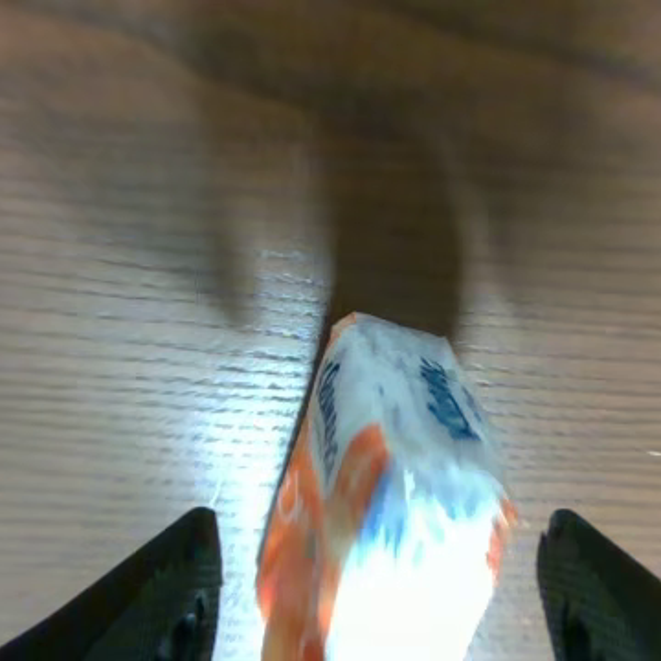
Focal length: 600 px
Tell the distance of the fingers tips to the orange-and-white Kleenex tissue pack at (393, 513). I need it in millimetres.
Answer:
The orange-and-white Kleenex tissue pack at (393, 513) is 20 mm away.
